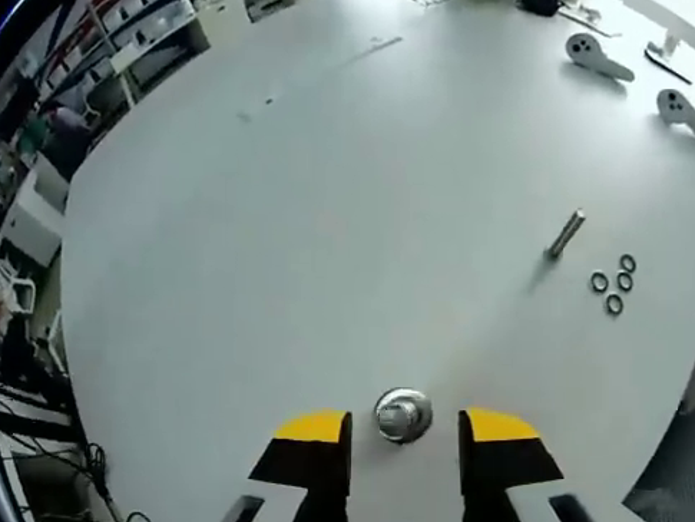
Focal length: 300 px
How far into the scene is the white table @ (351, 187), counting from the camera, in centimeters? 27.4 cm.
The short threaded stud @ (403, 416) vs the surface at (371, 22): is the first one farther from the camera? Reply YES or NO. NO.
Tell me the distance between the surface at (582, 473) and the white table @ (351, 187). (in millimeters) 306 mm.
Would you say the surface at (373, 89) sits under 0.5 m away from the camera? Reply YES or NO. YES.
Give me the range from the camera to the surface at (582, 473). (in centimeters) 12.4 cm.
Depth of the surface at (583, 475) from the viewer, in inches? 4.8 in.
